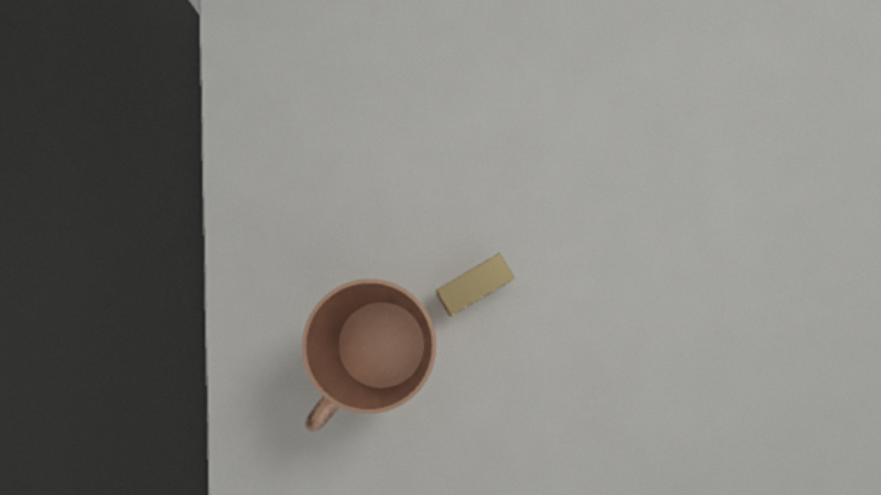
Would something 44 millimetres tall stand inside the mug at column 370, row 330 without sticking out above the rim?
Yes.
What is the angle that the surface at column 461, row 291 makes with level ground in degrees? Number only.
0
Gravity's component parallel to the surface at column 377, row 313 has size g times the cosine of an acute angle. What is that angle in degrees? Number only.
90
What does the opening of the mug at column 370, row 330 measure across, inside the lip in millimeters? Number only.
72
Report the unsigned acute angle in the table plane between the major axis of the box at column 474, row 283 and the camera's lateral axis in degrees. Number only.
31
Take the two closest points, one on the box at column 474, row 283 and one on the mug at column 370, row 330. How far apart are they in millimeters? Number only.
19
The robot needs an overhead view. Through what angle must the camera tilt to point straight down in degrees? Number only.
10
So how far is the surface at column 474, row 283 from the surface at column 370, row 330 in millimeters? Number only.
84
